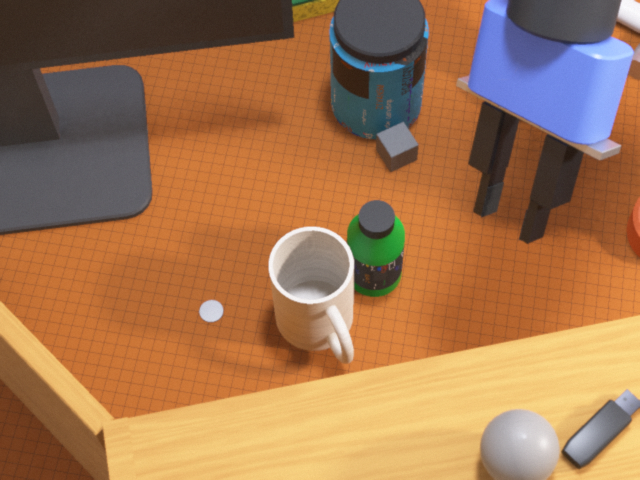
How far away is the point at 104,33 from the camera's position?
1006mm

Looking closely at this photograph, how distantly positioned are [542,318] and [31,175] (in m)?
0.487

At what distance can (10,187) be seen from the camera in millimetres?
1133

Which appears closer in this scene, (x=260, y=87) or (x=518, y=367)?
(x=518, y=367)

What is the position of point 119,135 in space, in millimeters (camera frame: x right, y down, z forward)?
(-190, -99, 1156)

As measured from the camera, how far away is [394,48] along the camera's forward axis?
3.414 feet

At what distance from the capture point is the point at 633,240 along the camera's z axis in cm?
108.9

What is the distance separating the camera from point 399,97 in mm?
1097

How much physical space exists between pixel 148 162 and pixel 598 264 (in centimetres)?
42.5

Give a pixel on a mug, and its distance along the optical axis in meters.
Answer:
[314,277], 1.084 meters

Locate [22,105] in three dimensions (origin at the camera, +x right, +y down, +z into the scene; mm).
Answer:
(-268, -121, 1099)

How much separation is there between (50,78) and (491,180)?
53.5cm

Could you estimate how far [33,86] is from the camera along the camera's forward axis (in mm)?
1076

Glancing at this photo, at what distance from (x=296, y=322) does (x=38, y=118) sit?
31.8cm

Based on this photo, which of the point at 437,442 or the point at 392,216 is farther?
the point at 392,216

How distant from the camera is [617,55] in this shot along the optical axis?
730 millimetres

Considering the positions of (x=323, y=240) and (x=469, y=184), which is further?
(x=469, y=184)

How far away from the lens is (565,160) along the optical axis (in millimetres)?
774

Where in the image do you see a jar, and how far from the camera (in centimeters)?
(377, 64), 105.2 centimeters
